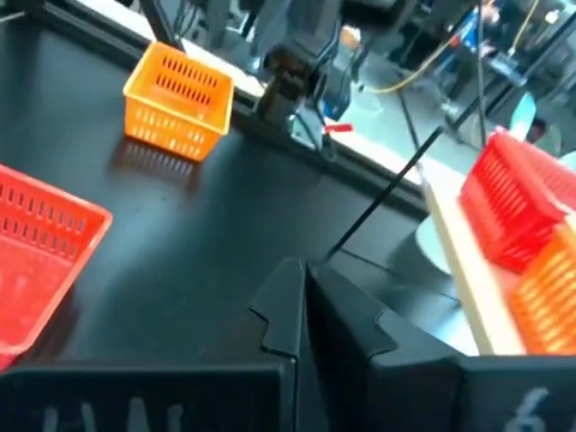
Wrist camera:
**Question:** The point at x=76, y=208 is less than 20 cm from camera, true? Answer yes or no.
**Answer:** No.

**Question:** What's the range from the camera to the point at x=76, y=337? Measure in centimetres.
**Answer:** About 25.8 cm.

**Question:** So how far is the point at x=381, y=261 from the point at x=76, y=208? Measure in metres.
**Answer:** About 0.350 m.

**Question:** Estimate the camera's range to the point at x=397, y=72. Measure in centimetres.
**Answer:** About 375.6 cm.

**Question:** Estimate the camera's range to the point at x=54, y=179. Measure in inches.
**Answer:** About 13.3 in.

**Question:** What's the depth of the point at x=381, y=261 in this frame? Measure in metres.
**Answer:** About 0.490 m.

